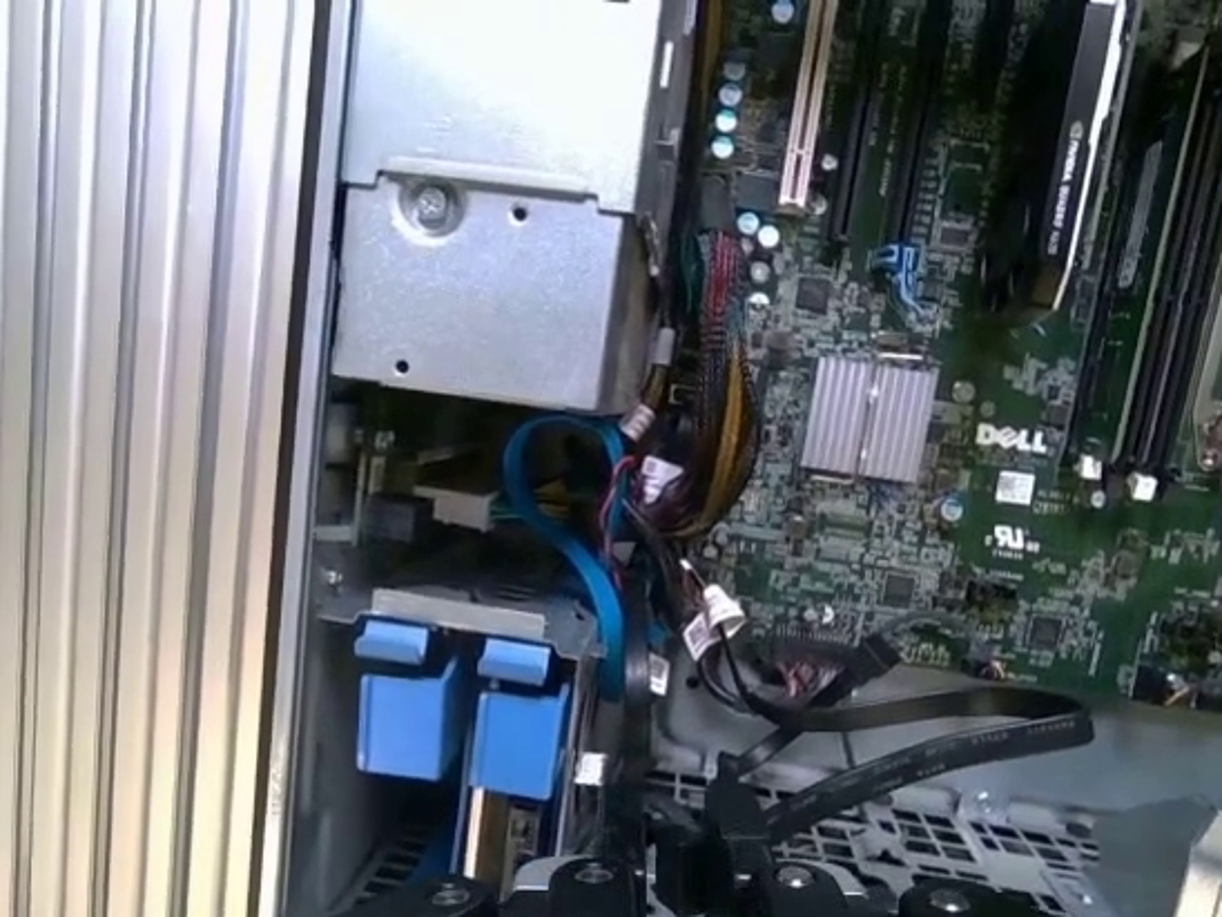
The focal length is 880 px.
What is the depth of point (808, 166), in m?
0.31
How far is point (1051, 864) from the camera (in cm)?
32.7
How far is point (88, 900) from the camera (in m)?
0.41
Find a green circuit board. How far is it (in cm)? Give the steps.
Position in the image: (1084, 585)
Opposite edges: (705, 554), (1080, 357)
Size in the image = sqrt((1080 - 705)**2 + (554 - 357)**2) = 424 px
Real size ~ 15.5 cm
Depth = focal length * real size / size in the image = 880 * 15.5 / 424 = 32.2 cm
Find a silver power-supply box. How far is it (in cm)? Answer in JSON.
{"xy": [516, 123], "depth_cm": 18.8}
